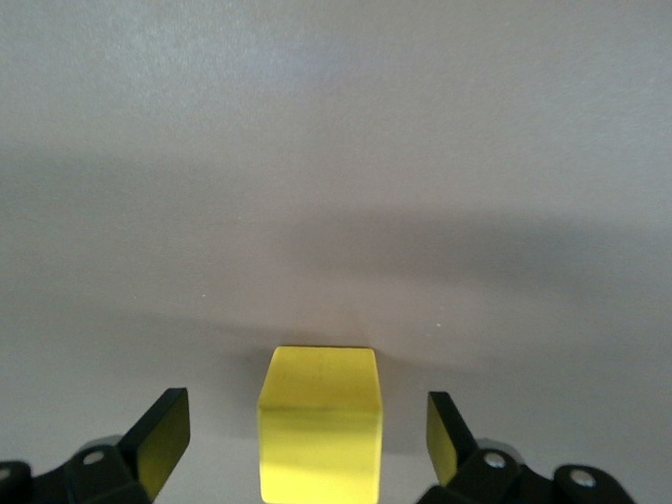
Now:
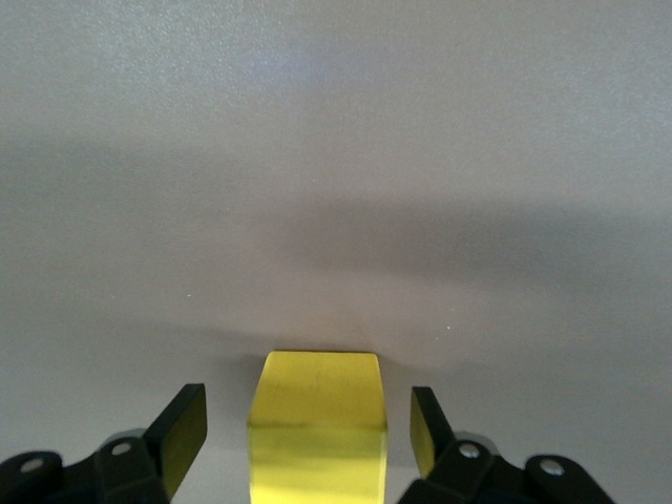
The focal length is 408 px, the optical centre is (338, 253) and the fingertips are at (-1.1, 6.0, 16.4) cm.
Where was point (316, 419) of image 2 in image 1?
[319, 404]
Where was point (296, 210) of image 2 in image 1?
[300, 218]
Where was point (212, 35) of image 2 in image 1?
[215, 38]
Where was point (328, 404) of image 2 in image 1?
[329, 392]
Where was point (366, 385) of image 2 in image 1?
[364, 375]
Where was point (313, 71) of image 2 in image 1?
[315, 81]
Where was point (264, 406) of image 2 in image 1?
[272, 393]
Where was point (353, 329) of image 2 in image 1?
[352, 326]
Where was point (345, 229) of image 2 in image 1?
[345, 235]
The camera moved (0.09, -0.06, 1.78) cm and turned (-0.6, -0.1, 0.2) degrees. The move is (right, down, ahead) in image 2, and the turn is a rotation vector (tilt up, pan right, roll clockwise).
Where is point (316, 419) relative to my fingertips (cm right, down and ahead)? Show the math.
Same point in image 1: (319, 404)
Lens distortion: small
Without the rotation = (319, 404) rotated by (0.6, 0.1, -0.2) degrees = (320, 399)
Disparity in y = 399 - 419 = -20 px
Pixels from centre = 399 - 253 = 146 px
Depth = (focal length * move down - pixels from centre * move ahead) / disparity = (408 * (-0.06) - 146 * 1.78) / (-20) = (-24.48 - 259.88) / (-20) = -284.36 / (-20) = 14.2 cm
Right of the camera = (x - centre x) * depth / focal length = (316 - 338) * 14.2 / 408 = -0.8 cm
Down from the camera = (y - centre y) * depth / focal length = (419 - 253) * 14.2 / 408 = 5.8 cm
Offset = (right, down, depth) - fingertips = (-0.8, 5.8, 14.2) - (-1.1, 6.0, 16.4) = (0.3, -0.2, -2.2) cm
Between the fingers? yes
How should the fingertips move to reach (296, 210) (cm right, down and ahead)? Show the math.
Same point in image 1: (300, 218)
Lens distortion: small
Without the rotation = (300, 218) rotated by (0.6, 0.1, -0.2) degrees = (301, 214)
Disparity in x = 301 - 296 = 5 px, too small to triangulate
Estimated depth ~ 16.7 cm
Right of the camera = (x - centre x) * depth / focal length = (296 - 338) * 16.7 / 408 = -1.7 cm
Down from the camera = (y - centre y) * depth / focal length = (210 - 253) * 16.7 / 408 = -1.8 cm
Offset = (right, down, depth) - fingertips = (-1.7, -1.8, 16.7) - (-1.1, 6.0, 16.4) = (-0.6, -7.8, 0.3) cm
Between the fingers? no
